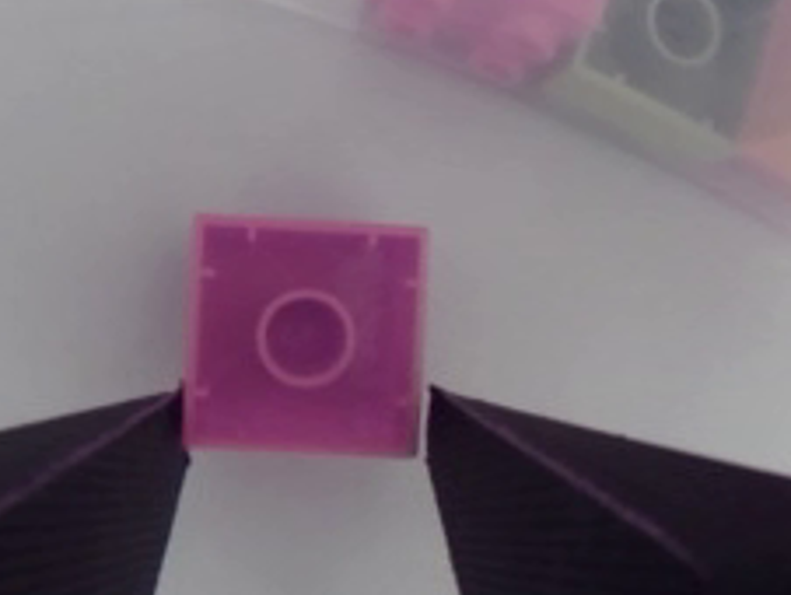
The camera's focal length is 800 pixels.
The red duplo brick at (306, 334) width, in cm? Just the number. 3.8
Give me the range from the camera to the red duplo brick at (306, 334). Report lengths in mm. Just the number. 127
